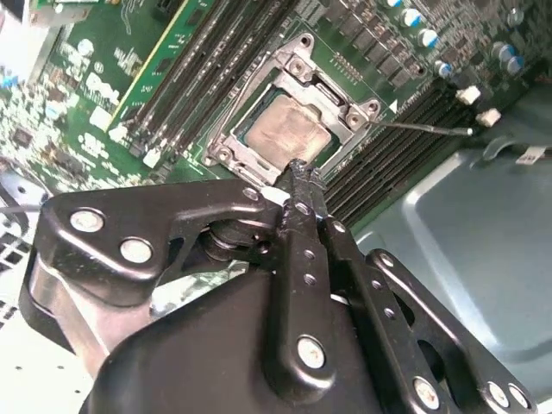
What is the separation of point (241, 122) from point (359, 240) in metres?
0.120

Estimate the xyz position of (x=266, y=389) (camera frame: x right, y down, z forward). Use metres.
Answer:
(-0.001, 0.032, 0.060)

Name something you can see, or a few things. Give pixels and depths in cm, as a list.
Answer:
- cpu [290, 134]: 20.9 cm
- memory banks [379, 177]: 23.0 cm

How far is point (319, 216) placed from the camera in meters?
0.130

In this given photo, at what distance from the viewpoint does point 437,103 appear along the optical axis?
0.204 metres

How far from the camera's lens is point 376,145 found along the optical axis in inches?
8.61

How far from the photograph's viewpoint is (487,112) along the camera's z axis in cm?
19.2

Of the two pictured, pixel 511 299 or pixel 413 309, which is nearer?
pixel 413 309

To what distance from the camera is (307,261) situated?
0.088m

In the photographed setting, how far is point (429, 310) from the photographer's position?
0.332 feet

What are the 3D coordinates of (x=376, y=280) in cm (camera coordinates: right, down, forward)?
(2.8, 2.1, 9.5)

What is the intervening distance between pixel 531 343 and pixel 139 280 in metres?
0.147

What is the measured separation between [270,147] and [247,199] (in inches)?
4.29

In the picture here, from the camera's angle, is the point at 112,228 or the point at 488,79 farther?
the point at 488,79

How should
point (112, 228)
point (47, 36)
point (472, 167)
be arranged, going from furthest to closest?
point (472, 167), point (47, 36), point (112, 228)

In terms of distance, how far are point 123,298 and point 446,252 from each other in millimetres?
175

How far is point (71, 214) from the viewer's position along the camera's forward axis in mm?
69

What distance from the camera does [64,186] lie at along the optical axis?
24.1cm
